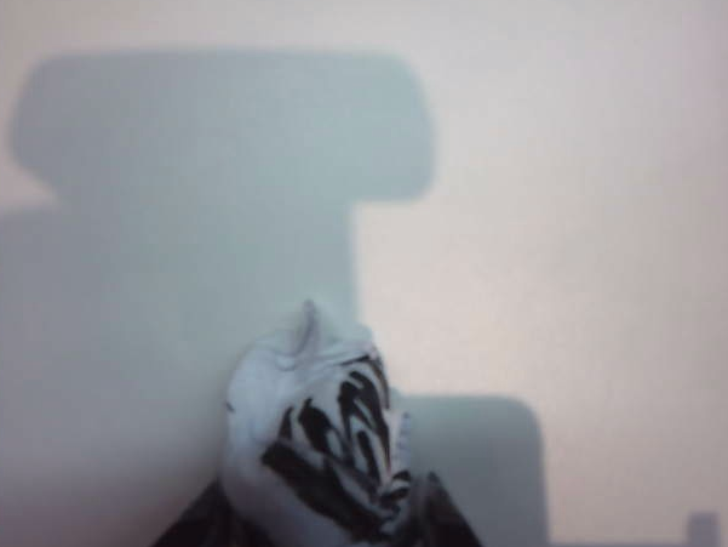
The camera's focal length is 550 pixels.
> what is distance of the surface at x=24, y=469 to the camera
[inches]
4.6
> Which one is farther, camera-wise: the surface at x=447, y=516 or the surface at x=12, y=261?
surface at x=12, y=261
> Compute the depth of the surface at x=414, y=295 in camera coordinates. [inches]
4.4
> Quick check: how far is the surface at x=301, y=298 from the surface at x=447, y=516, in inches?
2.0
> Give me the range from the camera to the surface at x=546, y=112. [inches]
4.3
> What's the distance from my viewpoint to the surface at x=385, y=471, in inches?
3.7
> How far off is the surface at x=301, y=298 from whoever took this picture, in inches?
4.4
